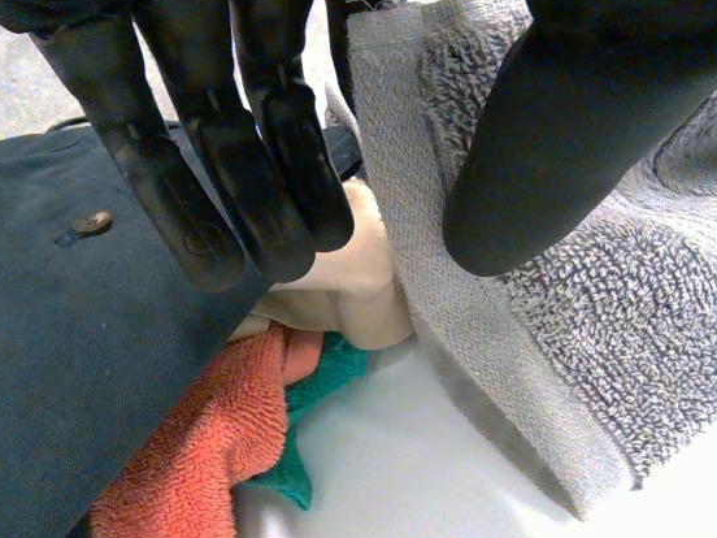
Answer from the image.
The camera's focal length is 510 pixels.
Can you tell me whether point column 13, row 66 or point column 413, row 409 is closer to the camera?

Point column 413, row 409

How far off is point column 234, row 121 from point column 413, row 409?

15.3 cm

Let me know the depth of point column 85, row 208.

22.0 cm

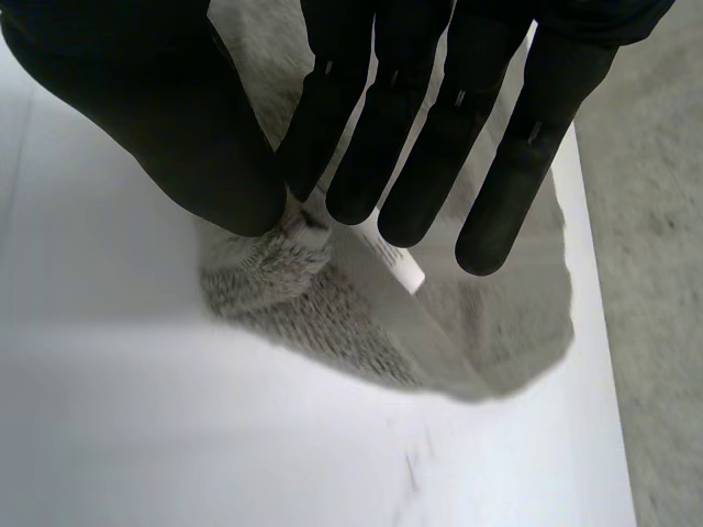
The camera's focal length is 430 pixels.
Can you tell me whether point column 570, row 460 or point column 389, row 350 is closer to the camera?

Point column 389, row 350

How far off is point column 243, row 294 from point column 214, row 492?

5.8 cm

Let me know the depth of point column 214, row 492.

12.4 cm

